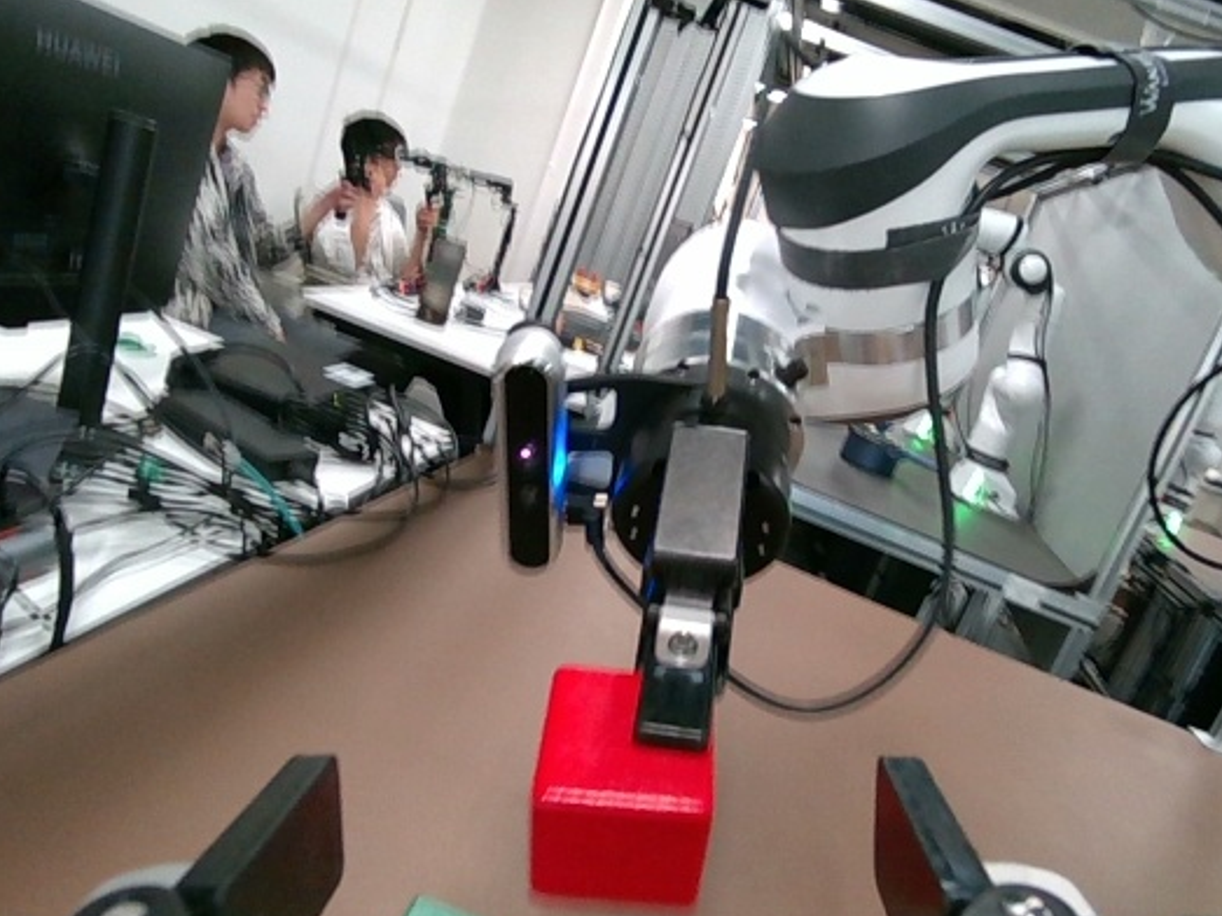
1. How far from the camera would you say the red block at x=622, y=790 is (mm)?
I'd estimate 292 mm.
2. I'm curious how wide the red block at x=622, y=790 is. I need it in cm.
It's about 5.9 cm across.
